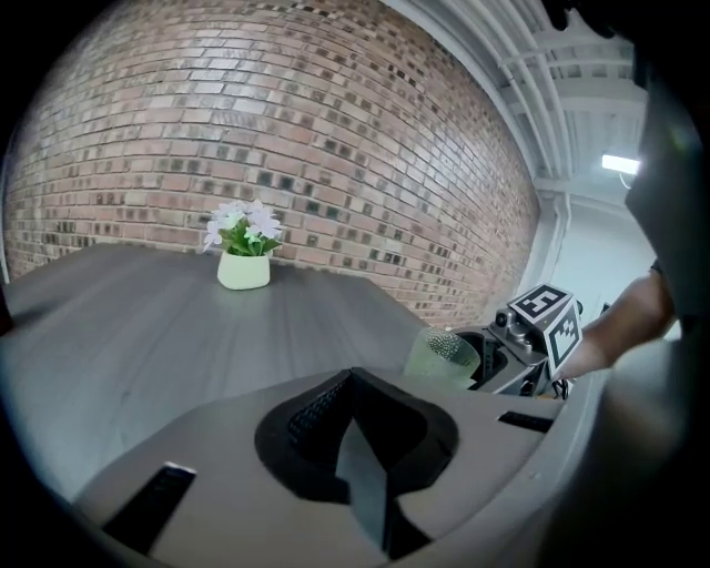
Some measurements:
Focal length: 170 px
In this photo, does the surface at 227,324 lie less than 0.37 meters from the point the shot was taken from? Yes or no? yes
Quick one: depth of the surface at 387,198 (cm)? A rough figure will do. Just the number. 69
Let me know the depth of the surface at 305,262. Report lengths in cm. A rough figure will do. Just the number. 65
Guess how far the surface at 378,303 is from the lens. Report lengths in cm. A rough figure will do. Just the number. 52
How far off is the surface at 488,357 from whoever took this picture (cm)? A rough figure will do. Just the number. 16
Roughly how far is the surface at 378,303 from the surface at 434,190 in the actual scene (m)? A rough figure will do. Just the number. 0.70
